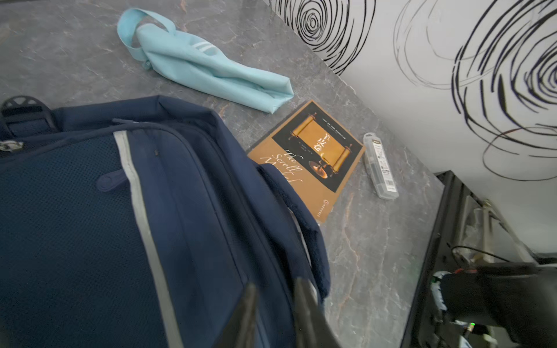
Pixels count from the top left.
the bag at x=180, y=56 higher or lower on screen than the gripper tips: higher
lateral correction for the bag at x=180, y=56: left
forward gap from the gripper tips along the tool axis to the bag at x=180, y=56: 24.7 centimeters
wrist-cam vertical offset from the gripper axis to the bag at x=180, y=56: up by 10.7 centimeters
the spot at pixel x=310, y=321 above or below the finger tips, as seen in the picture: below
